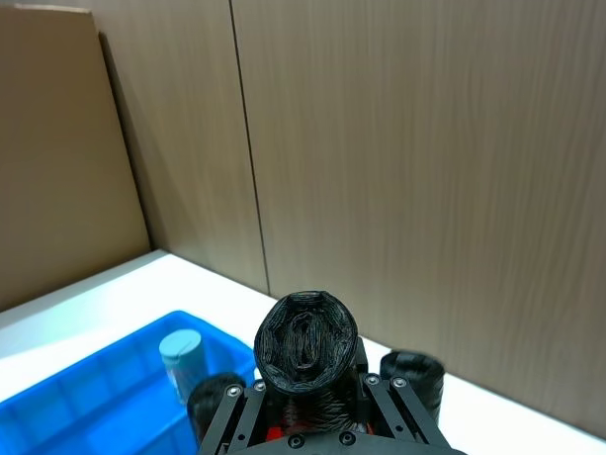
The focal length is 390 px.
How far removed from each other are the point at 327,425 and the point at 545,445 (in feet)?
1.29

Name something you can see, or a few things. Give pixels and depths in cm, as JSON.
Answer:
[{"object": "blue box", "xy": [90, 416], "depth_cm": 46.9}]

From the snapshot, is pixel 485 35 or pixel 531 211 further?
pixel 531 211

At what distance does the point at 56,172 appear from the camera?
75.8cm

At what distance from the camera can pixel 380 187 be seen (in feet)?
1.54

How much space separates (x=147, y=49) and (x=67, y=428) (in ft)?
1.98

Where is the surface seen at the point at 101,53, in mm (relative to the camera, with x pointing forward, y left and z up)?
(781, 406, 350)

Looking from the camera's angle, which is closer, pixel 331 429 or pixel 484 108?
pixel 331 429

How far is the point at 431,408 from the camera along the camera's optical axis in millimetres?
269

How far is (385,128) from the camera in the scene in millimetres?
437

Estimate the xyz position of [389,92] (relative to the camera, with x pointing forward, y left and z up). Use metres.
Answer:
(0.420, -0.093, 0.146)

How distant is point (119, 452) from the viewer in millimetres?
427

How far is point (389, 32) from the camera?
0.40m

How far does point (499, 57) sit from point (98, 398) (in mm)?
577

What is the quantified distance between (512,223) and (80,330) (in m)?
0.66

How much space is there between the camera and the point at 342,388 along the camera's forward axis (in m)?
0.13

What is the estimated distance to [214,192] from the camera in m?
0.71
